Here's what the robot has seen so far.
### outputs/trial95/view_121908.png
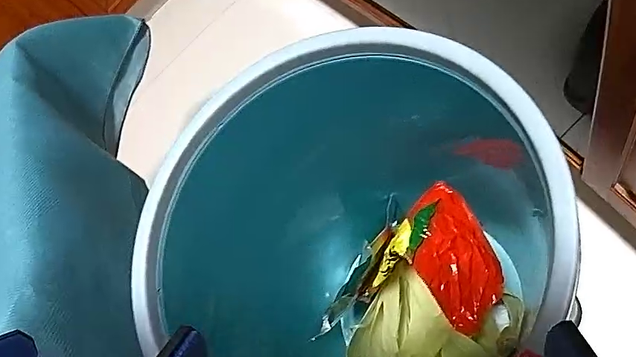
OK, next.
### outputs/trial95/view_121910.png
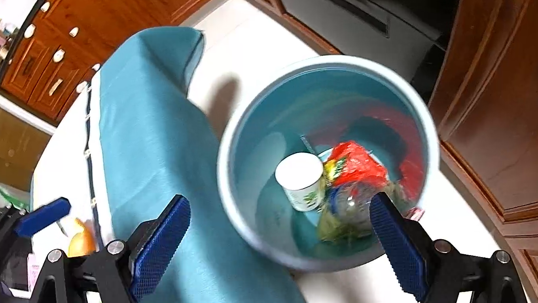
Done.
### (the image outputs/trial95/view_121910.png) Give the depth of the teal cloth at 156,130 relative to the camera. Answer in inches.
10.2 inches

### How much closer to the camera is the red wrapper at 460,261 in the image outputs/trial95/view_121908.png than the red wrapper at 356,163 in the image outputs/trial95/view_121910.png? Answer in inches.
2.4 inches

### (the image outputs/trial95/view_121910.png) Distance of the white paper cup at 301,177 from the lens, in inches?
14.1 inches

